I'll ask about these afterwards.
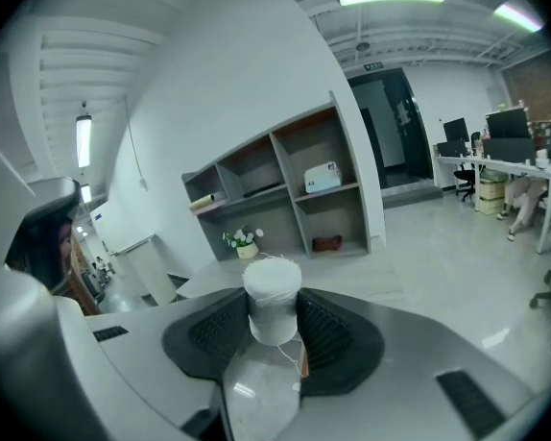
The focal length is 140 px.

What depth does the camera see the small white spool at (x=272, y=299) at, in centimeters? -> 9.6
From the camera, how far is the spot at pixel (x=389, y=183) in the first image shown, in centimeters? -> 250.3
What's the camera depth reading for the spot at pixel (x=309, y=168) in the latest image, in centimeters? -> 58.7
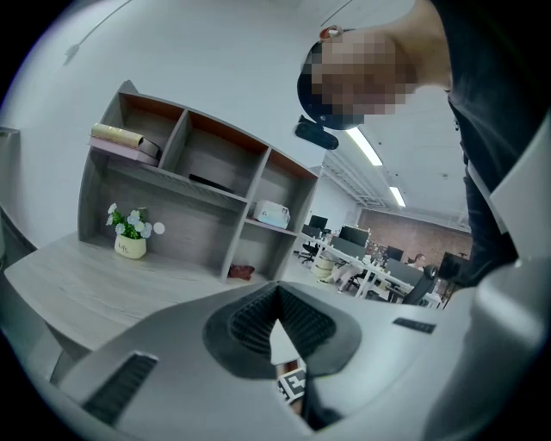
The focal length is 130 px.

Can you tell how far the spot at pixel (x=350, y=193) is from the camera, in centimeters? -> 390.1
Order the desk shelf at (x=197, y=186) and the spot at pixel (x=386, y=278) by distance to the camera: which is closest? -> desk shelf at (x=197, y=186)
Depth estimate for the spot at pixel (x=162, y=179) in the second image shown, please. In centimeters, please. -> 37.6
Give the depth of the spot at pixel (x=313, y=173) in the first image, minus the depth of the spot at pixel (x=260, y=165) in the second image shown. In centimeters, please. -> 8.4
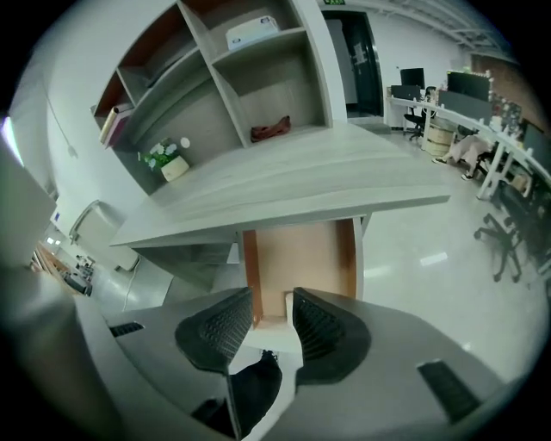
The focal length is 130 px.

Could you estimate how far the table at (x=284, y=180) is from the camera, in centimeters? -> 15.4
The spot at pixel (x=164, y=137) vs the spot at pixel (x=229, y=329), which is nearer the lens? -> spot at pixel (x=229, y=329)
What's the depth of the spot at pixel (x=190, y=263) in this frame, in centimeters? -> 75.3
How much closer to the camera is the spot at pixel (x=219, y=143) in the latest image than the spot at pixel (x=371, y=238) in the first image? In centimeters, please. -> 11.8
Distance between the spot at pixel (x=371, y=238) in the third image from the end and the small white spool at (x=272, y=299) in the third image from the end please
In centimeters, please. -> 63.6
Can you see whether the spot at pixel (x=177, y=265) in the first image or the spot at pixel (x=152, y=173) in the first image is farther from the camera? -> spot at pixel (x=177, y=265) in the first image
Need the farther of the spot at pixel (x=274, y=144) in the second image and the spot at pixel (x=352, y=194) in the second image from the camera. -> spot at pixel (x=352, y=194) in the second image
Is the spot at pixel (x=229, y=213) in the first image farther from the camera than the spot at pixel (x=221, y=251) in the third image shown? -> Yes.
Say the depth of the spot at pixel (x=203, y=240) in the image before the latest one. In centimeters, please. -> 50.3
